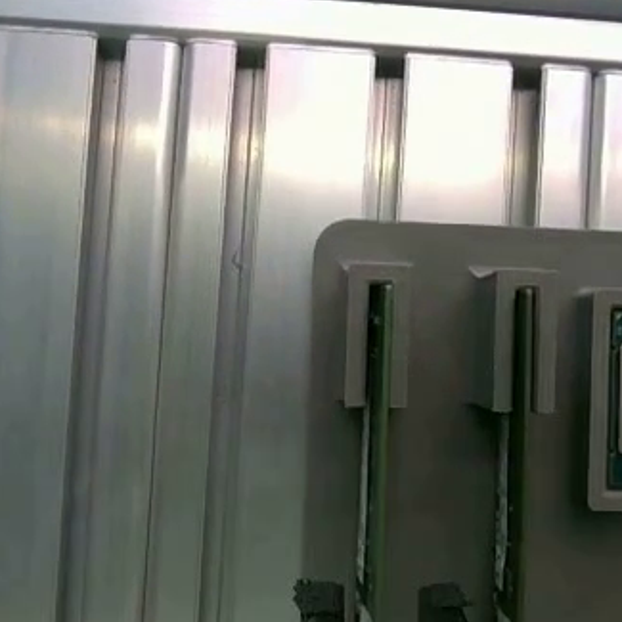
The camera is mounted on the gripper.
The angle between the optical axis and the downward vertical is 3 deg.
